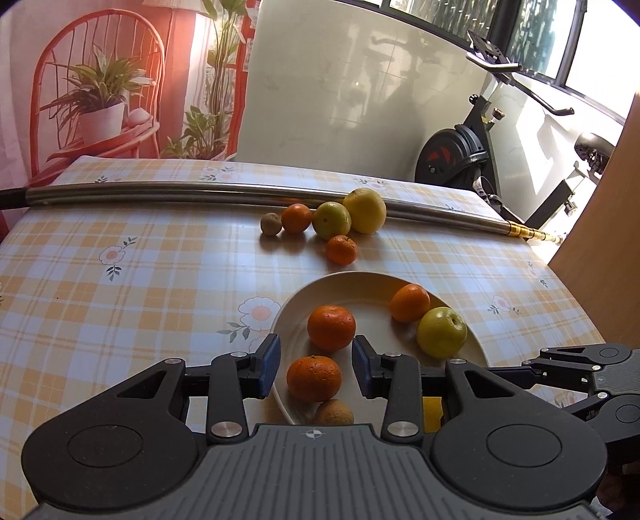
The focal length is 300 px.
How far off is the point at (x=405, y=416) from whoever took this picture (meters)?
0.066 m
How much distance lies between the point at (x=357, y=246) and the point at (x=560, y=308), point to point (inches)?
14.3 in
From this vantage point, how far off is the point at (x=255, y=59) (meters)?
1.050 m
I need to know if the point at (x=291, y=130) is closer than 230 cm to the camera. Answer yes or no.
yes
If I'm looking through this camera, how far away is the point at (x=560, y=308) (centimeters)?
36.8 cm
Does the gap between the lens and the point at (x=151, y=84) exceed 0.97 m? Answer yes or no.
no
